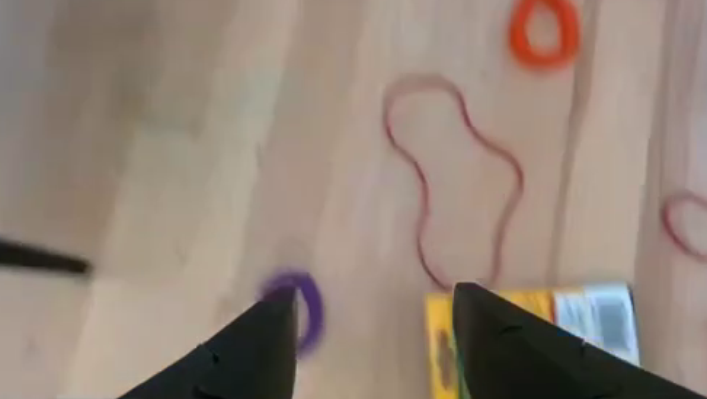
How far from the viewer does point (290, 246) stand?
0.298 meters

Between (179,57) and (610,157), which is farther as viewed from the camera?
(179,57)

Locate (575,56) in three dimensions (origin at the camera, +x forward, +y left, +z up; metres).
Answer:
(0.311, -0.141, 0.091)

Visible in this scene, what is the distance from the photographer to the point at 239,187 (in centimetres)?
30.9

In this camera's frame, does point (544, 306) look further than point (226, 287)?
No

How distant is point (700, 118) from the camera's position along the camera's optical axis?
298 millimetres

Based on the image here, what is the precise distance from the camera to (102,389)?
287mm

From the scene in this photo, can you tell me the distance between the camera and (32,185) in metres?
0.319

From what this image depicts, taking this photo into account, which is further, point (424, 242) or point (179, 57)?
point (179, 57)

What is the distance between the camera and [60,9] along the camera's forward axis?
1.139 feet

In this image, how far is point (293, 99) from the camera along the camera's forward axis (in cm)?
31.9

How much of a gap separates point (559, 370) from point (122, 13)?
377mm

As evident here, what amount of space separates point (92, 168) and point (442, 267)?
24.7 cm

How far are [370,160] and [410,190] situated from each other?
32mm

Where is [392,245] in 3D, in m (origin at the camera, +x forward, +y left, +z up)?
(0.294, -0.023, -0.029)

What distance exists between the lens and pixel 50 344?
0.967 ft

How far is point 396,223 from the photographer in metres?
0.297

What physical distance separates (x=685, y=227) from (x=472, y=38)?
17.3 cm

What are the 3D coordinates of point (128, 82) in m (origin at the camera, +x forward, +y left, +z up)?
(0.331, 0.161, 0.084)

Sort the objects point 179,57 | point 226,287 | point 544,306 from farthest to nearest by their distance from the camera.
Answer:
point 179,57
point 226,287
point 544,306

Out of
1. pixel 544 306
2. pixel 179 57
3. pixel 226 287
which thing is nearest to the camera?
pixel 544 306

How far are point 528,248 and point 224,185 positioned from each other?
0.196m

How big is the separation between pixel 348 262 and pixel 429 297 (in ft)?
0.178
